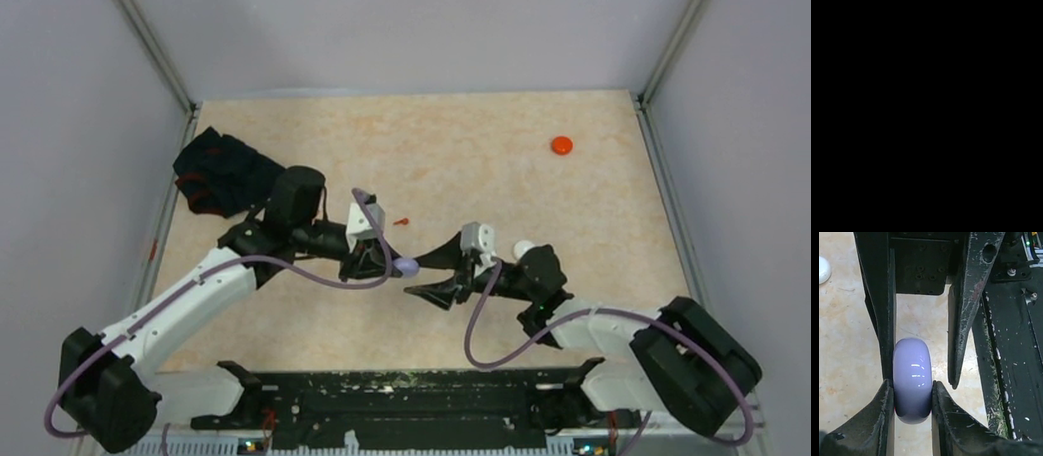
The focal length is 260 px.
The spot at (945, 449) and the pale purple charging case @ (912, 375): how much farther off is the second one in inches? A rough figure will do. Digits only.
=> 2
Is the spot at (928, 315) or the spot at (884, 251) the nearer one?
=> spot at (884, 251)
need distance the spot at (944, 318) to the pale purple charging case @ (912, 375)
(in inches) A rough figure will do. Digits only.
=> 11
Which is at less depth: the spot at (960, 261) or the spot at (944, 318)?
=> spot at (960, 261)
how much behind the spot at (833, 402) is the spot at (835, 243)
(in inches) A rough figure will do. Digits only.
=> 4
From the spot at (884, 251), how far is the spot at (835, 243) in inches? A rough figure will do. Digits only.
=> 14
